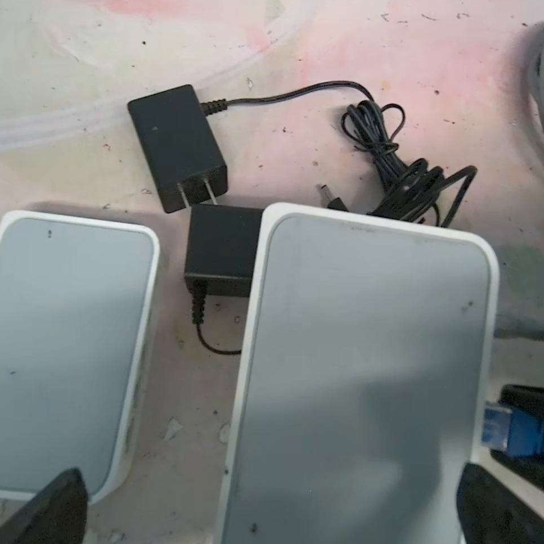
> With depth held fixed, what translation aligns the gripper with the black power adapter at x=179, y=146? (Unit: millimeters) Return JSON. Use signs: + is right and down.
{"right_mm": -42, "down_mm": -53}
